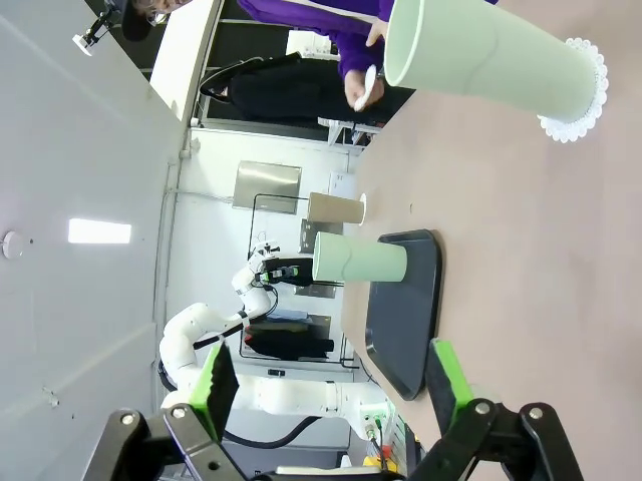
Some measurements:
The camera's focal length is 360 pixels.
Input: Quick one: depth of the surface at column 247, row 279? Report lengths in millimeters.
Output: 1250
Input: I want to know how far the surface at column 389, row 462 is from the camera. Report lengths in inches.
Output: 35.0
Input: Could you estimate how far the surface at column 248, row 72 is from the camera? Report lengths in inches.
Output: 89.6
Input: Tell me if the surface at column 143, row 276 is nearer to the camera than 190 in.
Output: yes
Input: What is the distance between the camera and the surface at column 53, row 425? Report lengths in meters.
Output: 1.967
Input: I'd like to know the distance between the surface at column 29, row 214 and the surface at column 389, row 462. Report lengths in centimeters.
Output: 229.4
